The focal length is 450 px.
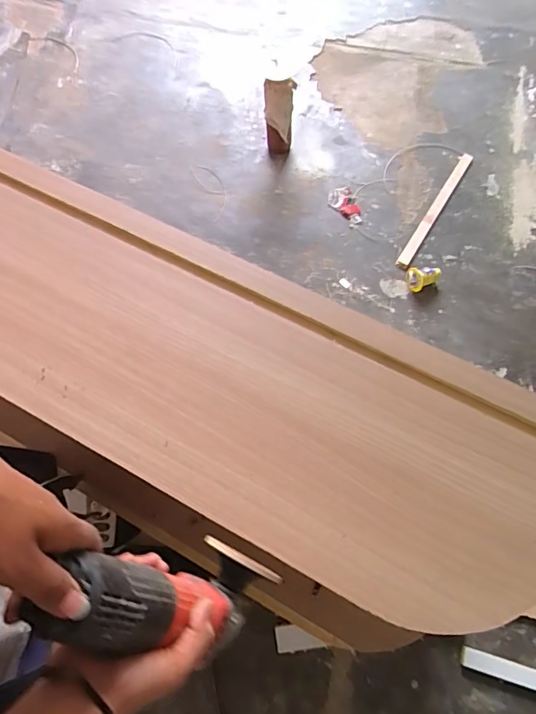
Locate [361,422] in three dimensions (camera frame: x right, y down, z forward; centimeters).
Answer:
(11.5, 8.1, 55.6)

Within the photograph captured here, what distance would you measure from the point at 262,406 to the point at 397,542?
219 mm

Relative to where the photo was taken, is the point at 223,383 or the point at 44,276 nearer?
the point at 223,383

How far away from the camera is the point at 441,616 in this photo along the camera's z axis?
48.3 cm

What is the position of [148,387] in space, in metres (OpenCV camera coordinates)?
(-0.152, 0.038, 0.578)

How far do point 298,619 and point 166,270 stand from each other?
0.581 meters

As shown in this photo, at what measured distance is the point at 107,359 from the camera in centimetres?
59.3

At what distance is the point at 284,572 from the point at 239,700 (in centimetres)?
52.9

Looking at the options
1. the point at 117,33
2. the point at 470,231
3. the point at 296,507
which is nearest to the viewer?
the point at 296,507

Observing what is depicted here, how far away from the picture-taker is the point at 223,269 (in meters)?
0.647

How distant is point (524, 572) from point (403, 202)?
1340mm

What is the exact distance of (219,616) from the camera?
0.411m

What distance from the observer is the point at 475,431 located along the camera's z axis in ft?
1.825

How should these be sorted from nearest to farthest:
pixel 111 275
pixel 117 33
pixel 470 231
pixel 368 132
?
1. pixel 111 275
2. pixel 470 231
3. pixel 368 132
4. pixel 117 33

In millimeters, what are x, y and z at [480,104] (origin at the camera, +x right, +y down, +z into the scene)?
(840, -1001, 1795)

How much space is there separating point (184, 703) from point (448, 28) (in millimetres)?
2590

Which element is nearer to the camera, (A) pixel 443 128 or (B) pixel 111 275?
(B) pixel 111 275

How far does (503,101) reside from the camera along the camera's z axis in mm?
1789

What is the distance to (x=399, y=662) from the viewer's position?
1062mm

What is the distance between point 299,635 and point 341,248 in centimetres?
111.6

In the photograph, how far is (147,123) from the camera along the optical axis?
165.8 cm

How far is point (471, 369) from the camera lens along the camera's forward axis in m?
0.590
